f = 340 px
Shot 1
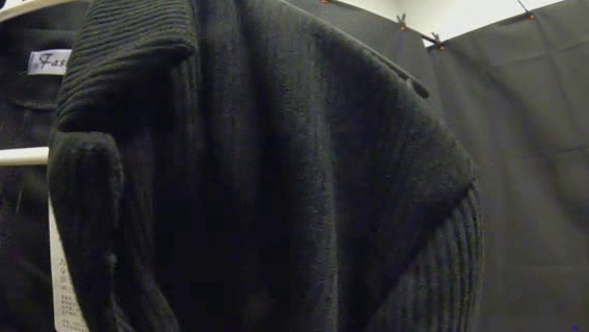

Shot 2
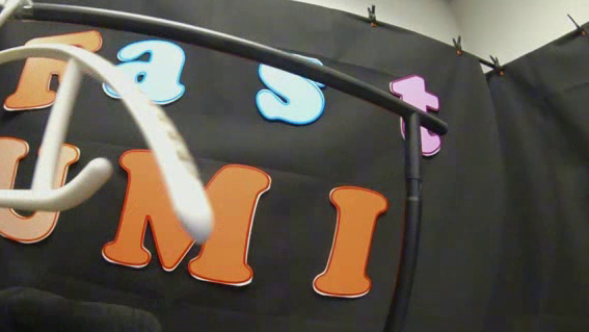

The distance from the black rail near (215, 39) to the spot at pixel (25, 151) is 83 centimetres.
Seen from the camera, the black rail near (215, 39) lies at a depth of 26 centimetres.
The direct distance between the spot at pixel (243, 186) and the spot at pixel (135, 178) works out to 27 centimetres.
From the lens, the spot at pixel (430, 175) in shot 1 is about 11 centimetres away.
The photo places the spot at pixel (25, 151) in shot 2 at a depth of 72 centimetres.
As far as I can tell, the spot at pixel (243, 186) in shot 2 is 79 centimetres from the camera.
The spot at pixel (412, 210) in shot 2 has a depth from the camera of 31 centimetres.
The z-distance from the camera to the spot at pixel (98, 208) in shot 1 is 7 centimetres.
